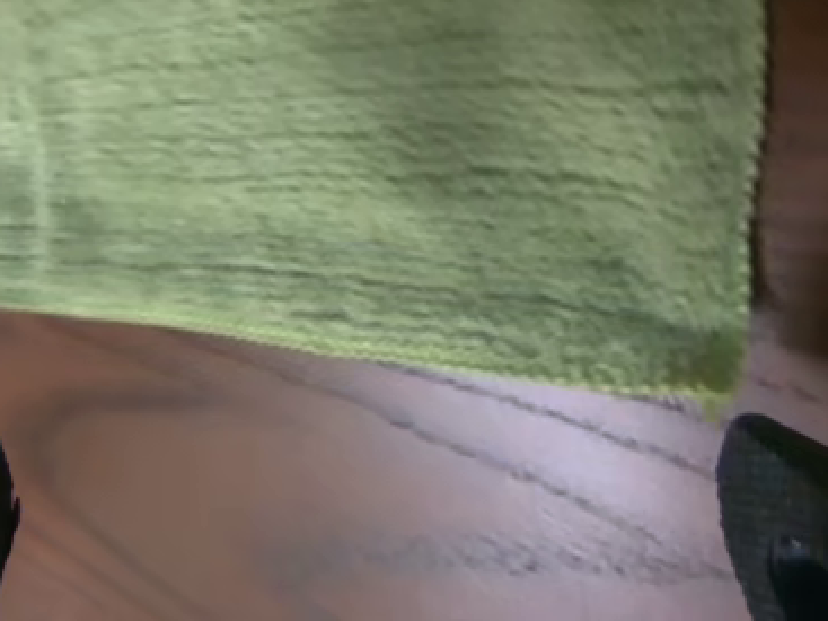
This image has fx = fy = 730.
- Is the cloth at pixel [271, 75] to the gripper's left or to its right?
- Left.
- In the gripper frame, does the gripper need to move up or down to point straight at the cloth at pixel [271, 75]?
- Up.
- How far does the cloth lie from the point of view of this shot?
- 5.6 inches.
